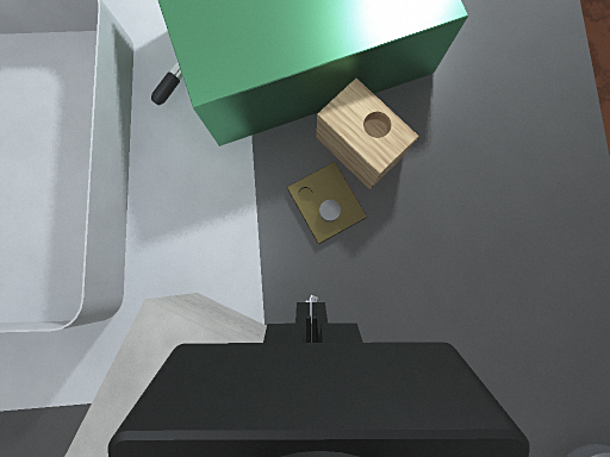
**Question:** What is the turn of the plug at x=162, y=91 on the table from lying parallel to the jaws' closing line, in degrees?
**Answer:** about 56 deg

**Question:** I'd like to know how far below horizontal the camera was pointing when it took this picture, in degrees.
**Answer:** about 82 deg

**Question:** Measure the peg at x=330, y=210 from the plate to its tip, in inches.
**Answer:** about 0.4in

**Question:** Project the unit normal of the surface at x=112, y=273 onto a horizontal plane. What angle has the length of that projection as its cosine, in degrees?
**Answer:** about 0 deg

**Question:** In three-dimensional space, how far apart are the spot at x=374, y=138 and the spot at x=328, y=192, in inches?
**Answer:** about 3.0in

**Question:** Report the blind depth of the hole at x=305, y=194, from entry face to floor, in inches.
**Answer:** about 0.2in

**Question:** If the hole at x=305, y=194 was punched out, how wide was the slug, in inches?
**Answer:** about 0.6in

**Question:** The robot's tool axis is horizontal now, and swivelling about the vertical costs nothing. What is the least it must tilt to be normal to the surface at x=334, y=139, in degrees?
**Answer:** about 1 deg

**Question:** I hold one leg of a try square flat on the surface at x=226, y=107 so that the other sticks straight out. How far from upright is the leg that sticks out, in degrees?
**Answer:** about 90 deg

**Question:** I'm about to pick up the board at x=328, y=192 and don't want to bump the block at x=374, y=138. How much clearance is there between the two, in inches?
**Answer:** about 0.3in

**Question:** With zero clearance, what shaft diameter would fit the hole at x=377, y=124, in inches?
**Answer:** about 1.0in

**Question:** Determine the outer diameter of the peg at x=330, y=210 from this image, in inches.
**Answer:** about 0.9in

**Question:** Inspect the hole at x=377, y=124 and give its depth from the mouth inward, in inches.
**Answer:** about 0.7in

